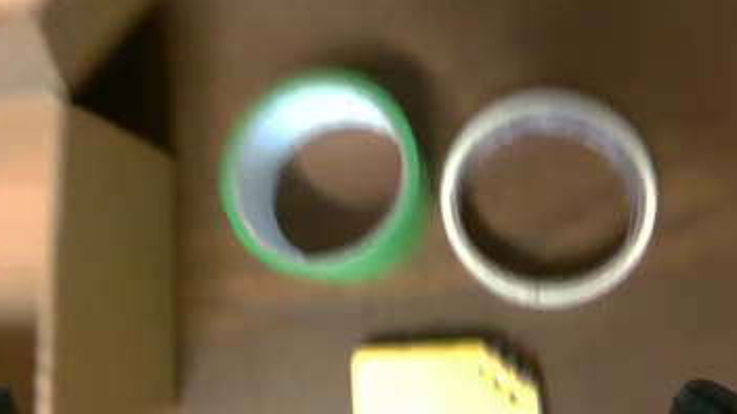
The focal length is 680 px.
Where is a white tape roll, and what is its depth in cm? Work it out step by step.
Location: (538, 112)
Endpoints: (515, 96), (584, 301)
Apparent size = sqrt((584 - 515)**2 + (301 - 96)**2) = 216 px
Real size ~ 9.7 cm
Depth = focal length * real size / apparent size = 680 * 9.7 / 216 = 30.5 cm
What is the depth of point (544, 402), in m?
0.29
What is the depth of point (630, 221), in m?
0.29
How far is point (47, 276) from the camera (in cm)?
25.3
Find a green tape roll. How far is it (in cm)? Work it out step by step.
Location: (328, 101)
Endpoints: (221, 177), (427, 177)
Apparent size = 427 - 221 = 206 px
Real size ~ 8.8 cm
Depth = focal length * real size / apparent size = 680 * 8.8 / 206 = 29.0 cm
